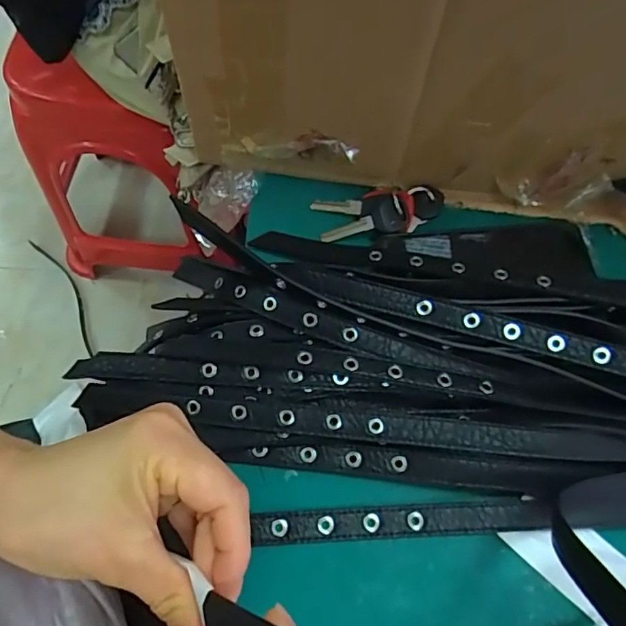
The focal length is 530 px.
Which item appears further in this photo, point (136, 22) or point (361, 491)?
point (136, 22)

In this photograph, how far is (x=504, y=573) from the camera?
12.77 inches

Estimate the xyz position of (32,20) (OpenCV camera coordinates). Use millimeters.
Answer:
(-340, -355, 637)

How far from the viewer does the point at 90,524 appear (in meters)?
0.210

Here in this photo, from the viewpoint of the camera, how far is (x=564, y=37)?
0.316 m

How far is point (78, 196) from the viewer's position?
1.189 metres

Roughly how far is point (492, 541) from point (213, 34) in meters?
0.366

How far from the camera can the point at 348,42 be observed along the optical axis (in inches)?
12.83

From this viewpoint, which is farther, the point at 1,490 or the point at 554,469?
the point at 554,469

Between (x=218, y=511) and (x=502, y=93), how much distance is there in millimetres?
303

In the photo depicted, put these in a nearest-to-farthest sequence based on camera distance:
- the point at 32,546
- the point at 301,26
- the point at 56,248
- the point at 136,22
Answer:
the point at 32,546 → the point at 301,26 → the point at 136,22 → the point at 56,248

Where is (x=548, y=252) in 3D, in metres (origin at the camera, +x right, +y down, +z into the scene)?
(0.203, -0.052, 0.452)

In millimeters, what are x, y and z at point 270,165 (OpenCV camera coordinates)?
(-35, -120, 428)

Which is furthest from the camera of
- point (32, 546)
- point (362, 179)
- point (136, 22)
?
point (136, 22)

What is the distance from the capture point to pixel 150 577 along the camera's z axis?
21.7 centimetres

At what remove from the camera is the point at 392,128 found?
388mm

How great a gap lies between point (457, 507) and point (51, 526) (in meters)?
0.237

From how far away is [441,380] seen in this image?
0.344 m

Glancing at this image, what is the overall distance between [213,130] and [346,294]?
16.6cm

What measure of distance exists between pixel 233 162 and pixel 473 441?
0.283 metres

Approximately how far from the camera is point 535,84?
1.099 ft

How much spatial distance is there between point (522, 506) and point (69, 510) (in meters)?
0.267
